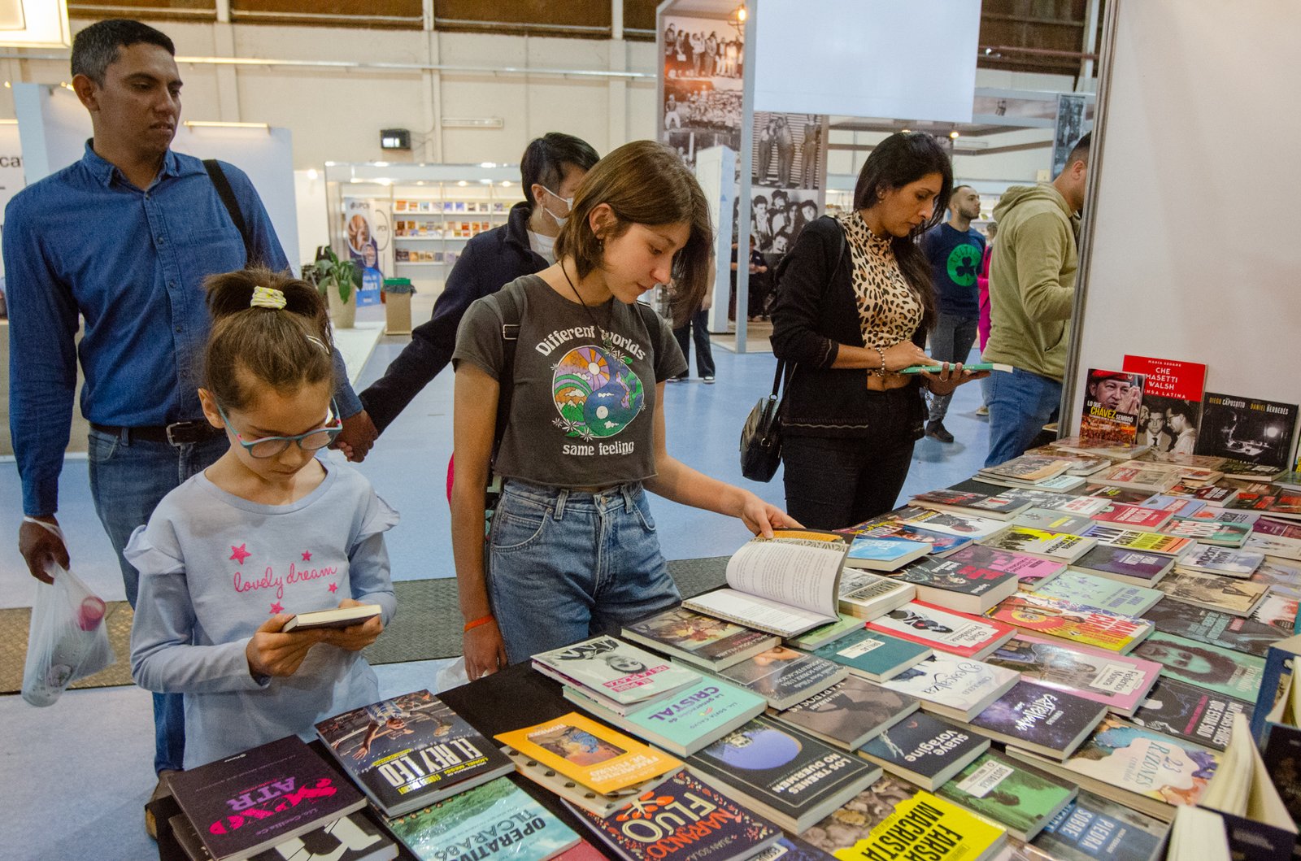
Q: what is the distance from camera to the woman wearing white face mask at column 489, row 267 minus the distance to the teal book cover at column 699, row 711
A: 1.15 metres
Q: Work out how far the orange book cover at column 591, row 752 is from the camera's viewpoint.
A: 1.22 metres
Q: Along the viewing direction, how far away is the colorful paperback book at column 1135, row 767?
A: 1.21 metres
